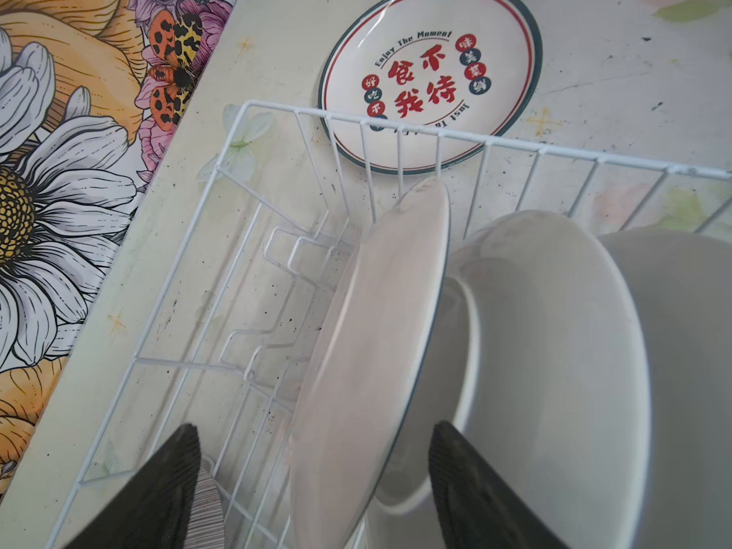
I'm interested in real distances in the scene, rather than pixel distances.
How far off is the spot at pixel (149,290) from the spot at pixel (48,41)? Reply in plain English.
Approximately 26.1 centimeters.
If I'm looking through this camera, how far away is the spot at pixel (352,8)? Reply in plain English.
I'd say 37.7 centimeters.
Which one is deeper in the image, the spot at pixel (688,335) or the spot at pixel (112,363)? Reply in plain English.
The spot at pixel (112,363) is further away.
For this image, determine the depth of the spot at pixel (620,465). Reply in plain English.
Roughly 9.7 centimeters.
For my depth test, please say which of the spot at pixel (48,41) and the spot at pixel (194,102) is the farther object. Reply in plain English.
The farther one is the spot at pixel (194,102).
Let me check the distance from the spot at pixel (352,8) to the spot at pixel (620,465). Reply in plain English.
Roughly 44.7 centimeters.
